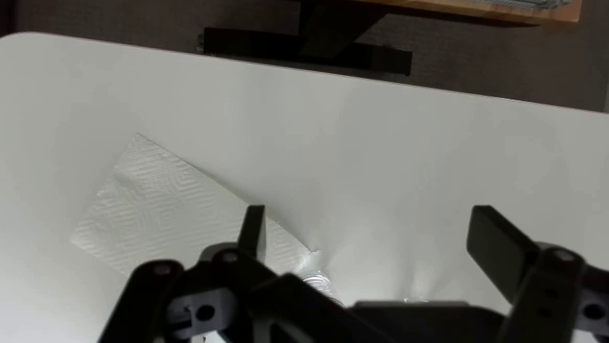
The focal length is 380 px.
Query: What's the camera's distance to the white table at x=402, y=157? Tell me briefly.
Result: The white table at x=402, y=157 sits about 20.1 inches away.
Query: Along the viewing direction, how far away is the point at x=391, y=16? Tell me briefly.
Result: Around 52.9 inches.
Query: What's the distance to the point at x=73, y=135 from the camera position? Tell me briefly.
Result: About 17.6 inches from the camera.
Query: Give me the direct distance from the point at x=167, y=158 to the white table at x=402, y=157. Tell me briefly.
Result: Just about 11.9 inches.
